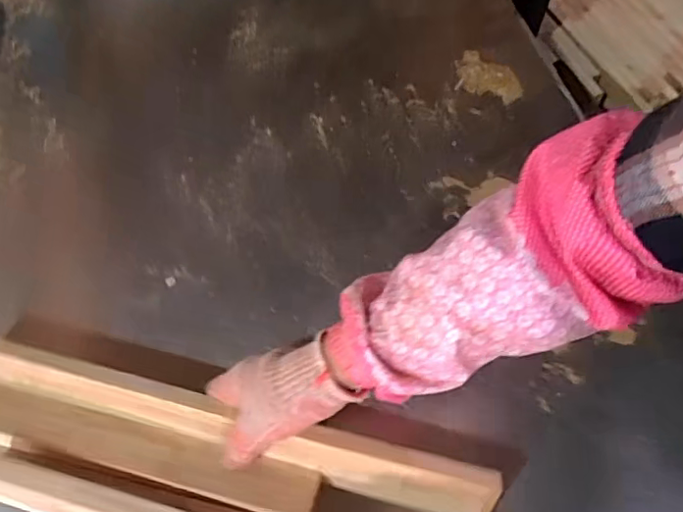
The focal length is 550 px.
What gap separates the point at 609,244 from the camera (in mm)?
304

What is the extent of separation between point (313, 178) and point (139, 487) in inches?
14.09

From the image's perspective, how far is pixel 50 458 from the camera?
45.3cm

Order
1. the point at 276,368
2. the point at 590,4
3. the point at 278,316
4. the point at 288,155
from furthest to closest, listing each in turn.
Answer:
the point at 590,4, the point at 288,155, the point at 278,316, the point at 276,368

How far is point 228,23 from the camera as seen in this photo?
74.2 centimetres

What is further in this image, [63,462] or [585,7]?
[585,7]

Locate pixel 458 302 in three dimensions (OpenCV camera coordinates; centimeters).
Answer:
(7.7, 3.1, 36.9)

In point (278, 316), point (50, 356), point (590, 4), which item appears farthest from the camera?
point (590, 4)

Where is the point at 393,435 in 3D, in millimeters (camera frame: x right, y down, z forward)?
(47, 164, 507)

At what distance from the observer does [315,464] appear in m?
0.461

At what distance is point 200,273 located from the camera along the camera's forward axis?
57.9 cm

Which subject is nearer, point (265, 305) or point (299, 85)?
point (265, 305)

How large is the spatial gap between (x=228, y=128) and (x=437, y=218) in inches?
10.63

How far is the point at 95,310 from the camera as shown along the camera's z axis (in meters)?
0.560

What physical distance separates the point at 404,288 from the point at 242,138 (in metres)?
0.351

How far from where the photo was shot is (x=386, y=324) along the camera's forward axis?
402 mm

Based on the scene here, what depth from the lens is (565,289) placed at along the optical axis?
0.336 m

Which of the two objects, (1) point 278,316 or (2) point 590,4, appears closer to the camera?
(1) point 278,316

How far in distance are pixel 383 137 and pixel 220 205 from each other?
0.672 feet

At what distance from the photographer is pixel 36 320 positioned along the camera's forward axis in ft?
1.773

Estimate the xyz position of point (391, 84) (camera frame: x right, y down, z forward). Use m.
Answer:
(0.059, -0.208, 0.683)

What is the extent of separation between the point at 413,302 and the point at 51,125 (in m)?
0.527

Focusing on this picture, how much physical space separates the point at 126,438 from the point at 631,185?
42.6 cm
